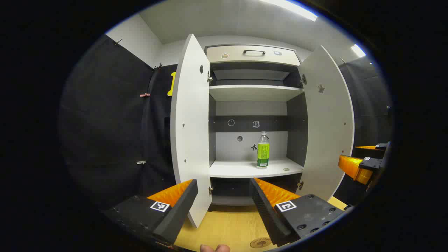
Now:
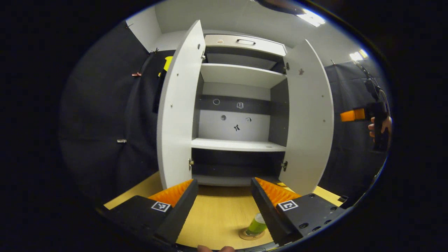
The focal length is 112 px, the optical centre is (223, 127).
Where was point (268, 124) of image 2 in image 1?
[286, 140]
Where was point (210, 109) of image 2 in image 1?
[225, 131]
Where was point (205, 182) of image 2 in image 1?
[224, 202]
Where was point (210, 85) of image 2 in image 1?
[222, 105]
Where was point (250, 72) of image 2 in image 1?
[264, 90]
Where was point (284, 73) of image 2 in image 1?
[300, 87]
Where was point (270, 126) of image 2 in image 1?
[288, 142]
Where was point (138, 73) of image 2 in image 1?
[145, 93]
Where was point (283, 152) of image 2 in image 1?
[300, 173]
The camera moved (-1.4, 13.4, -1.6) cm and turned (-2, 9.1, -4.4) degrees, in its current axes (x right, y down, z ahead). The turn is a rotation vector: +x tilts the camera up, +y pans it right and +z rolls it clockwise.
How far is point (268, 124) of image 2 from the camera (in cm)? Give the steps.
In image 1: (286, 140)
Lens distortion: too large to triangulate
Depth ~ 77.6 cm
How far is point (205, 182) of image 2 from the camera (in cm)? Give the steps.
In image 1: (224, 202)
Lens distortion: too large to triangulate
Depth ~ 48.1 cm
